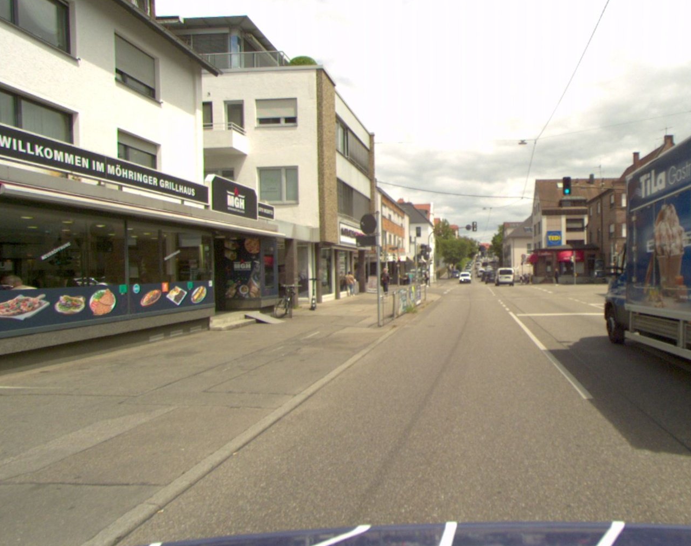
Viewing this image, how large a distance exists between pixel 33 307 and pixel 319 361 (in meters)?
4.46

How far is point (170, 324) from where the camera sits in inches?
480

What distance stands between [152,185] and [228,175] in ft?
62.2

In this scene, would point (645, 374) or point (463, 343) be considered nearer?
point (645, 374)

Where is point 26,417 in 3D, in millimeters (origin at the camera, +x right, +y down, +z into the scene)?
(-3607, 1702, 6784)

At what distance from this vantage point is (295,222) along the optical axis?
23.7m

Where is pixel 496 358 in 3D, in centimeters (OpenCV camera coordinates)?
(293, 165, 908)

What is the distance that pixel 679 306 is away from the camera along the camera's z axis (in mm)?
5612

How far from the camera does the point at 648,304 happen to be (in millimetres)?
6633

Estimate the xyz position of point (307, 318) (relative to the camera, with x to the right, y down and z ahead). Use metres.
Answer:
(-1.15, 1.62, 18.45)

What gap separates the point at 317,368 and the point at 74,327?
13.8 feet

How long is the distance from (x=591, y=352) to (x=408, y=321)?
7.90 metres

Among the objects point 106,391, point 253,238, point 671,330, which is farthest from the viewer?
point 253,238

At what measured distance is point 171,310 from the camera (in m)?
12.3

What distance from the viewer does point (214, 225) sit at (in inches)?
550

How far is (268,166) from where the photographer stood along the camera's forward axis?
78.7ft

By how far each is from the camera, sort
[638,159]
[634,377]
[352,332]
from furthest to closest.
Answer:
[638,159] → [352,332] → [634,377]

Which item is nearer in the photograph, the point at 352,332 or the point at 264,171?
the point at 352,332

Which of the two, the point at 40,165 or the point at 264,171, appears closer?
the point at 40,165

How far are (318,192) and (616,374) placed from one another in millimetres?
18036

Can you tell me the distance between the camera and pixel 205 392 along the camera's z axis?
7498 mm

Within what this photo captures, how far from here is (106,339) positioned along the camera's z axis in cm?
1037

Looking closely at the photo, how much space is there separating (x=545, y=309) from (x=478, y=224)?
1241 inches
